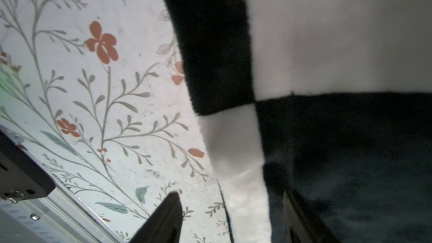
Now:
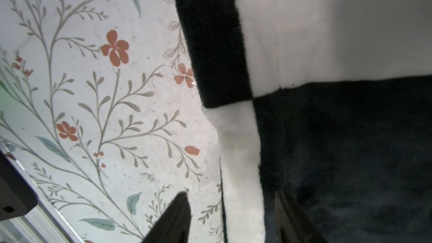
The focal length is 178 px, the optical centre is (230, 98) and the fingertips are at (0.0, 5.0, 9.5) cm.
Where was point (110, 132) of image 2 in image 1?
[110, 130]
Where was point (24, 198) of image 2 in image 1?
[41, 184]
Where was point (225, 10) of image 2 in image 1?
[227, 0]
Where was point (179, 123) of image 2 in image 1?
[181, 126]
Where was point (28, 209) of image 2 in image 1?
[47, 193]
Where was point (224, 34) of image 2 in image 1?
[225, 31]
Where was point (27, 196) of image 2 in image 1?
[45, 181]
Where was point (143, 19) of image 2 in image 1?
[129, 8]
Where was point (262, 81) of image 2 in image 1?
[270, 84]
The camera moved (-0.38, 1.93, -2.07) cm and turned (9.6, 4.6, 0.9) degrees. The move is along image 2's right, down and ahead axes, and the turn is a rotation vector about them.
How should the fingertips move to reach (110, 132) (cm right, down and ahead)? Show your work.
Match in image 1: (110, 130)
Lens distortion: small
Without the rotation = (110, 130) rotated by (-9.6, -4.6, -0.9) degrees = (82, 167)
Shift in y = 167 - 132 = 35 px
Pixels from centre = 167 - 98 = 69 px
Depth = (focal length * move down - pixels from centre * move ahead) / shift = (178 * 1.93 - 69 * (-2.07)) / 35 = (343.54 - (-142.83)) / 35 = 486.37 / 35 = 13.9 cm
Right of the camera: about -9.4 cm
Down from the camera: about 2.4 cm
Offset = (right, down, depth) - fingertips = (-9.4, 2.4, 13.9) - (0.0, 5.0, 9.5) = (-9.4, -2.6, 4.4) cm
Between the fingers? no
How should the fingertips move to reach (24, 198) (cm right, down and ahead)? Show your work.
Match in image 1: (41, 184)
Lens distortion: small
Without the rotation = (41, 184) rotated by (-9.6, -4.6, -0.9) degrees = (-15, 240)
Shift in y = 240 - 198 = 42 px
Pixels from centre = 240 - 98 = 142 px
Depth = (focal length * move down - pixels from centre * move ahead) / shift = (178 * 1.93 - 142 * (-2.07)) / 42 = (343.54 - (-293.94)) / 42 = 637.48 / 42 = 15.2 cm
Right of the camera: about -17.7 cm
Down from the camera: about 8.0 cm
Offset = (right, down, depth) - fingertips = (-17.7, 8.0, 15.2) - (0.0, 5.0, 9.5) = (-17.7, 3.0, 5.7) cm
Between the fingers? no
